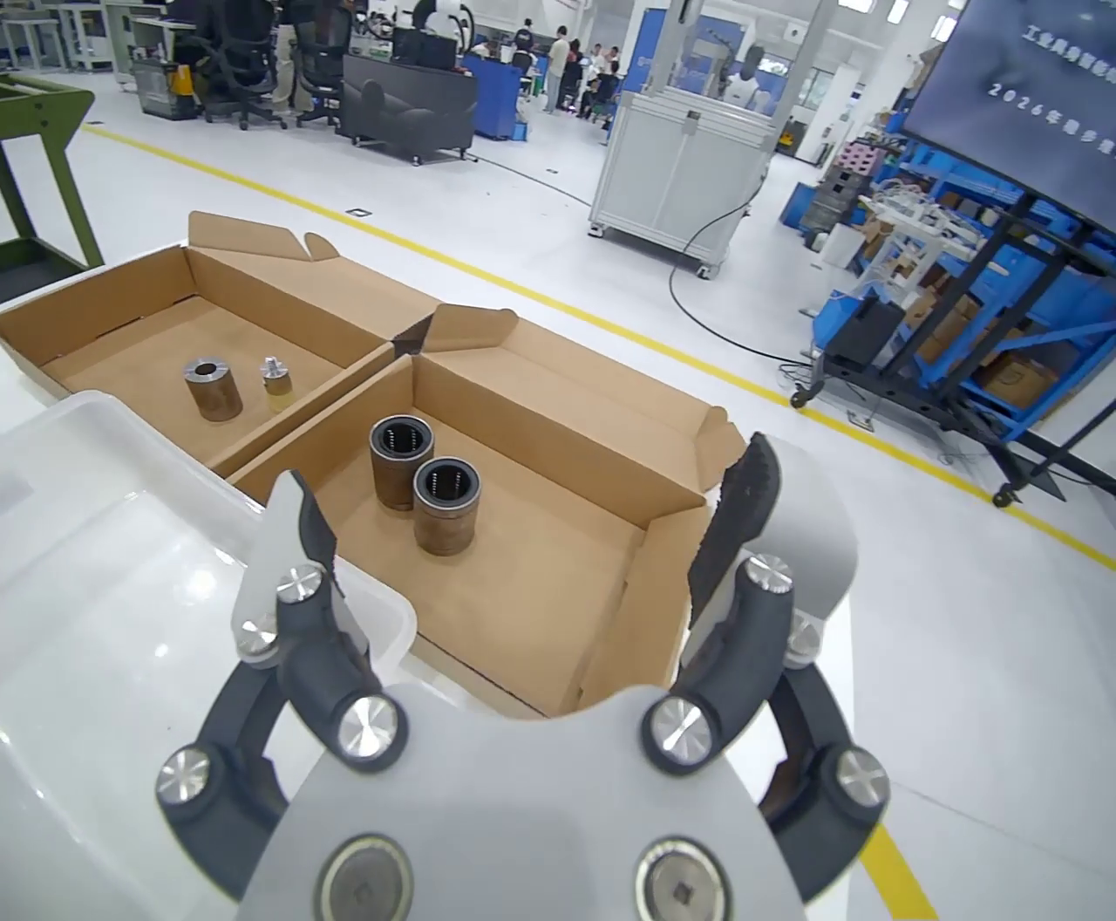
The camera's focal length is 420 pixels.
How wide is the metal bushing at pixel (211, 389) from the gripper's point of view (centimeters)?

I'd put it at 3.8 cm.

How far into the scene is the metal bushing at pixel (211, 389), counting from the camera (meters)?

I'd say 0.383 m.

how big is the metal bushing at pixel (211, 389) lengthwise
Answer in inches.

2.4 in or so.

